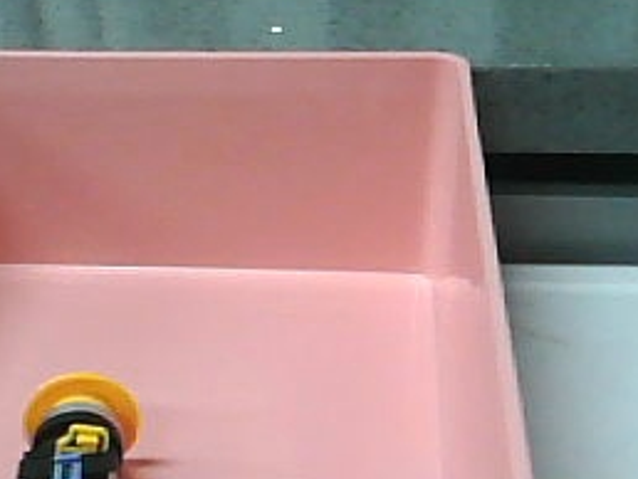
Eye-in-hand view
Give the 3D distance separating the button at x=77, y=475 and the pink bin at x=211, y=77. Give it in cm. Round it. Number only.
20
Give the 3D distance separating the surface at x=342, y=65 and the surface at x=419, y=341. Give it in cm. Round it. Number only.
12
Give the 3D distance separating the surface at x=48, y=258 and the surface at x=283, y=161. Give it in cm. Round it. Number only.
12
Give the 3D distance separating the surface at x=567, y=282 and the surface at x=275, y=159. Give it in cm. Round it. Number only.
14
